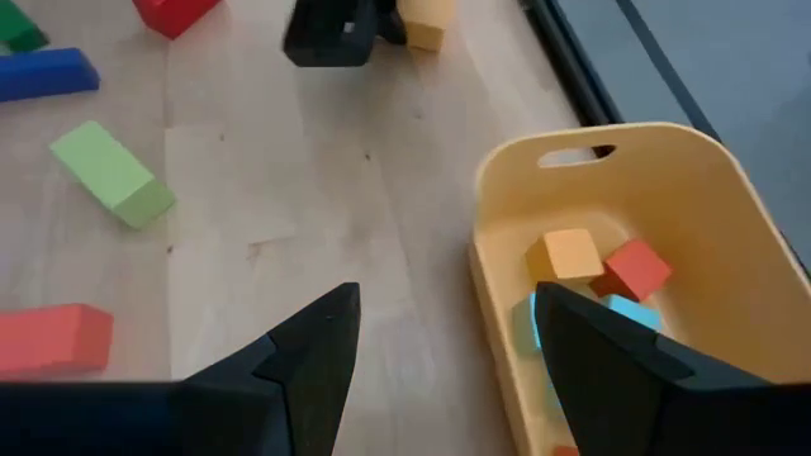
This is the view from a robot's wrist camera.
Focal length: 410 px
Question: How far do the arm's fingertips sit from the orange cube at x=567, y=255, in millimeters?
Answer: 150 mm.

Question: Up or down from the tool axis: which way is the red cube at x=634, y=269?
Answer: Down.

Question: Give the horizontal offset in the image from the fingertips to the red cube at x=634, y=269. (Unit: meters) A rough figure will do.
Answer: Right 0.12 m.

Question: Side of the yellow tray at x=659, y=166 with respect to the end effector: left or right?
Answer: Right.

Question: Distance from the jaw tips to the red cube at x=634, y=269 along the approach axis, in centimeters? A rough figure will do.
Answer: 12 cm.

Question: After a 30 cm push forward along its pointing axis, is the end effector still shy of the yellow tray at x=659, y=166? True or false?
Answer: False.

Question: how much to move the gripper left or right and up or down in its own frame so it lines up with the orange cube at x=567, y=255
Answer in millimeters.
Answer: Right 81 mm, down 40 mm.

